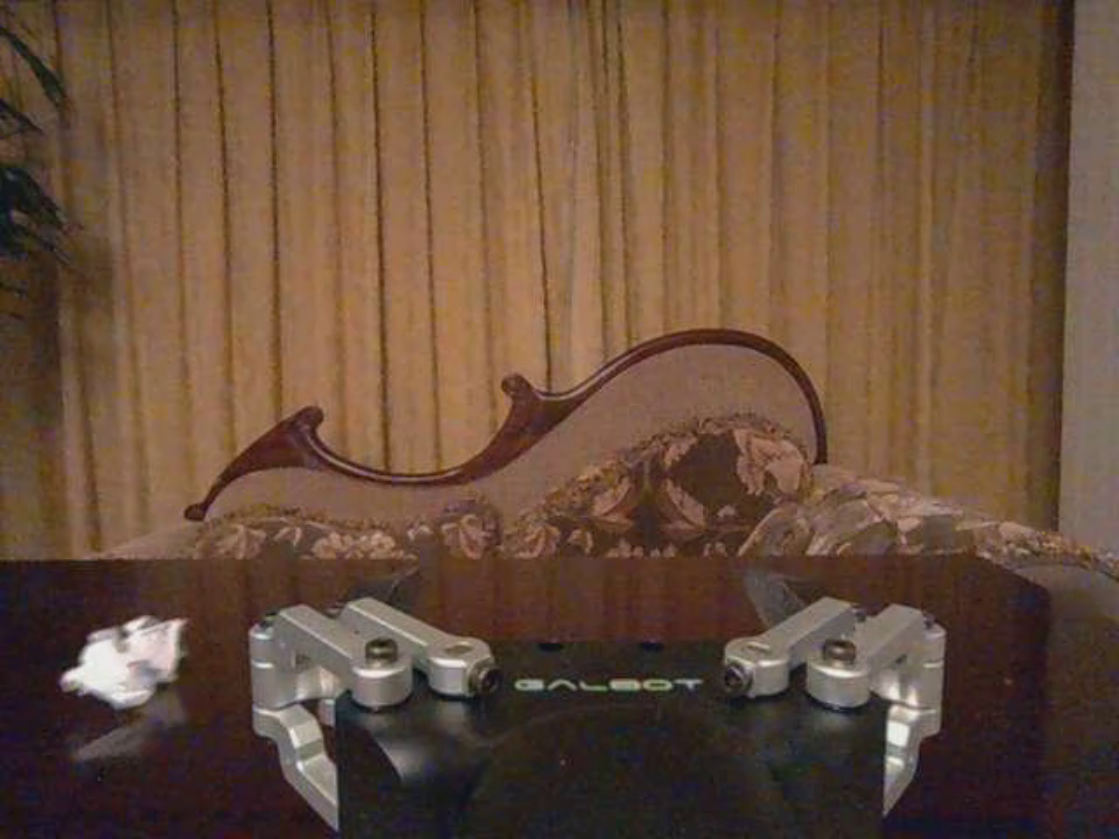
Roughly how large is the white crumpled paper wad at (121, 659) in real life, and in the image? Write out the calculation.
Real span ≈ 5.0 cm
Edge pixels: (114, 709), (127, 622)
Apparent span = √((127 - 114)² + (709 - 622)²) = 88 px
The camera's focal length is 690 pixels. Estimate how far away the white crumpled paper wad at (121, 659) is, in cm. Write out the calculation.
Depth = focal length × real span / apparent span = 690 × 5.0 / 88 = 39.2 cm
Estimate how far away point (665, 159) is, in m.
2.270
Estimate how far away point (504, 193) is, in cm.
227.5
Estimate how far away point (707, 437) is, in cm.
153.5
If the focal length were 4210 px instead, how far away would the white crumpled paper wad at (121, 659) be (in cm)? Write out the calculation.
Depth = focal length × real span / apparent span = 4210 × 5.0 / 88 = 239.2 cm
